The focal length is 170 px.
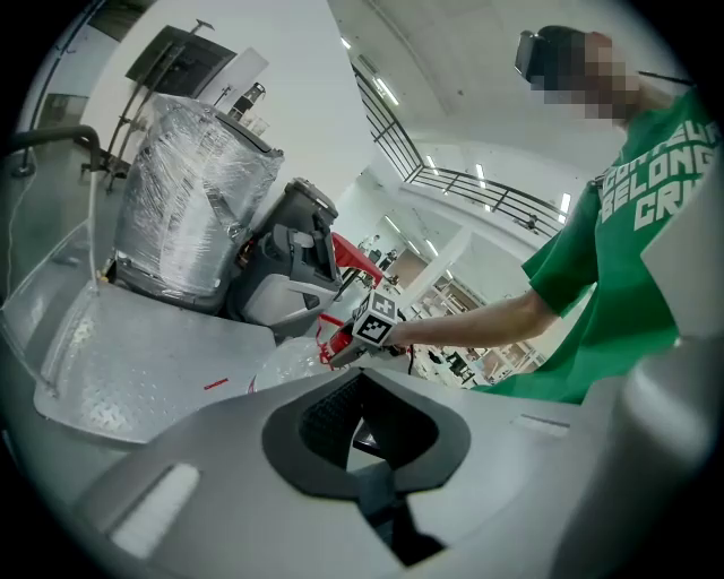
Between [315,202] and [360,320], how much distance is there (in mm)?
1389

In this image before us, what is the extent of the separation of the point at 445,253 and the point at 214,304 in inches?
124.75

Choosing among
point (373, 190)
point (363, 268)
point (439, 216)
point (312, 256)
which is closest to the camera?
point (312, 256)

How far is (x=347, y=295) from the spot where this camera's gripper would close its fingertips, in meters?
3.095

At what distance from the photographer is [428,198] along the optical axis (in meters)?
3.457

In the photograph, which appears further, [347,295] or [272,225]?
[347,295]

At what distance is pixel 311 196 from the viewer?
135.3 cm

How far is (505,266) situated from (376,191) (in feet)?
13.834

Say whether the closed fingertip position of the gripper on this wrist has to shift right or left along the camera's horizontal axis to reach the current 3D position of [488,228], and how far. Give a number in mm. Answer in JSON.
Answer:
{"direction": "right", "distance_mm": 2134}

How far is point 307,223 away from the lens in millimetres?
1465

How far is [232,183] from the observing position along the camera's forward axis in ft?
1.818

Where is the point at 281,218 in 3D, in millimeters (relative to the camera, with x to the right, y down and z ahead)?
(-708, -605, 1390)

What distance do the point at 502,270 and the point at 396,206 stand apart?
13.194ft

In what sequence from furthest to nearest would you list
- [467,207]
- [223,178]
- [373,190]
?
1. [373,190]
2. [467,207]
3. [223,178]

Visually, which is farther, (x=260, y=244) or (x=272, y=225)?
(x=272, y=225)

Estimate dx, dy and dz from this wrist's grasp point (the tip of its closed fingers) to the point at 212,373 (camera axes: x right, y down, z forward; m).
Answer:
(-0.648, 0.323, 0.444)

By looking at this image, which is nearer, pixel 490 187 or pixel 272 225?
pixel 272 225

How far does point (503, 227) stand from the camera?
217.3 centimetres

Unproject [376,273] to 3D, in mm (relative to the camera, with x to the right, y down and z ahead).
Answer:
(203, -181, 2262)

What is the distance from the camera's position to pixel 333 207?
1537 mm

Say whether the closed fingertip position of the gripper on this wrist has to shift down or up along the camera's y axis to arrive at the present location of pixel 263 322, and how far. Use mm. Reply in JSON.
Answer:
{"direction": "down", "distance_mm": 178}

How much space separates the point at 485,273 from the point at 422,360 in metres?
3.078

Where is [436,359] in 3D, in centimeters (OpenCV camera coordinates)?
(121.0, 116.8, 251.4)

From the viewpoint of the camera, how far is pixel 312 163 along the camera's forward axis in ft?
5.959

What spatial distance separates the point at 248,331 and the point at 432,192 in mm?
4101

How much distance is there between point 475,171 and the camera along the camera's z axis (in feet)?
16.281

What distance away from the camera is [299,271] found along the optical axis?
889 mm
